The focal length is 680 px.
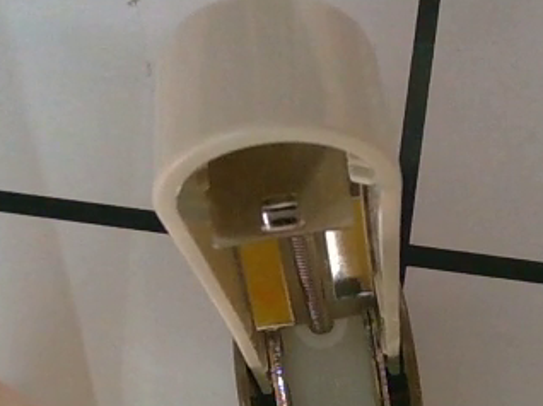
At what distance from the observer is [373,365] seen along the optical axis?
97 mm

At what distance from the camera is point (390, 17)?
0.13 m

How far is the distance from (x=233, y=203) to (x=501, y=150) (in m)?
0.07

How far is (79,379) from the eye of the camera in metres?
0.13

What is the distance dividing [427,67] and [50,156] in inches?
2.86

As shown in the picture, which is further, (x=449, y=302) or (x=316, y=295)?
(x=449, y=302)

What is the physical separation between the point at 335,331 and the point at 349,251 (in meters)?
0.02

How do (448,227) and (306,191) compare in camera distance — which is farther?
(448,227)

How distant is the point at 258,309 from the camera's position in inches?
3.51

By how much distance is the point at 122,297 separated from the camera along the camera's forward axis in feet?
0.42

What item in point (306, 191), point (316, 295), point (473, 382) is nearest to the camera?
point (306, 191)

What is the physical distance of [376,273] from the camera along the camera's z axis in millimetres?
84

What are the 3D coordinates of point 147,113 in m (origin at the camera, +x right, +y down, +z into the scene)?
(-0.023, -0.017, 0.131)

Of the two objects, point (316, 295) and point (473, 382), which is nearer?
point (316, 295)

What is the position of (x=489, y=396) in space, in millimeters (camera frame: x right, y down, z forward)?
(40, 35, 118)

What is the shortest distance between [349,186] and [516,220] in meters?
0.07

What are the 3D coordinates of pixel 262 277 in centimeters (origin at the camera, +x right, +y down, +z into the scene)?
(-0.1, 0.9, 8.5)

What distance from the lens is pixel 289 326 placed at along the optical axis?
0.308ft

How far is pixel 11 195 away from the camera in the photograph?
13.2cm

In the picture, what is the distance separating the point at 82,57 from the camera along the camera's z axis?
0.438 ft

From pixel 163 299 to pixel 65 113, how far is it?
4.0cm

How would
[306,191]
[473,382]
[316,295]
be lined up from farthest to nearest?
[473,382] → [316,295] → [306,191]

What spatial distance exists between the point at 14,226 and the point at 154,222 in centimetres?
2.7
